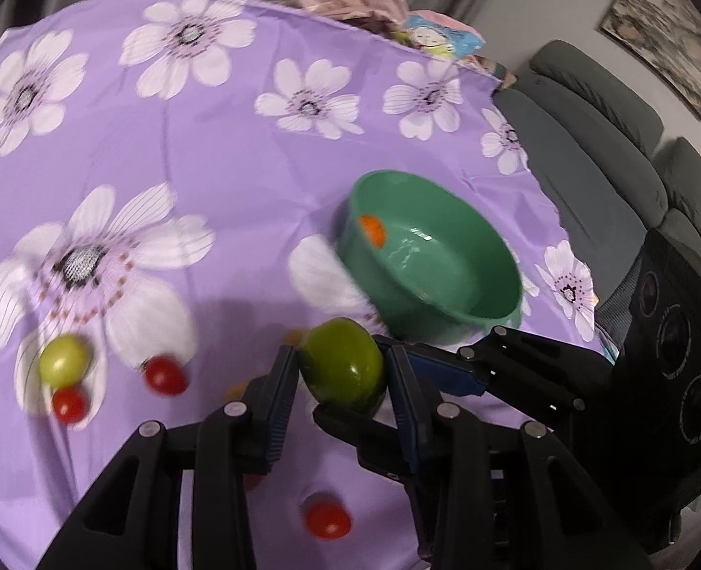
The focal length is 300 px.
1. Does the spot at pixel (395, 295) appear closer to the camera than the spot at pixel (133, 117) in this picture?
yes
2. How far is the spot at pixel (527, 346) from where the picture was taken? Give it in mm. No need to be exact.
Close to 127 mm.
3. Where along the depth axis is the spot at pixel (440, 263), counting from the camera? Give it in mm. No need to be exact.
Somewhere near 367 mm.
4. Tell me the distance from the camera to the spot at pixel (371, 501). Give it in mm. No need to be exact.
Its depth is about 166 mm.
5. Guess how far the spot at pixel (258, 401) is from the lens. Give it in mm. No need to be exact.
Approximately 82 mm.
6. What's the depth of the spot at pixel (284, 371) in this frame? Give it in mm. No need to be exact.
100 mm, roughly.
